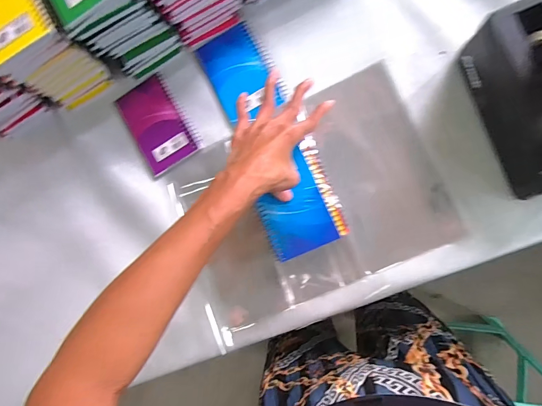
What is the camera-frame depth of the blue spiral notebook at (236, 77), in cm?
49.6
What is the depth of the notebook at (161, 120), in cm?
51.5
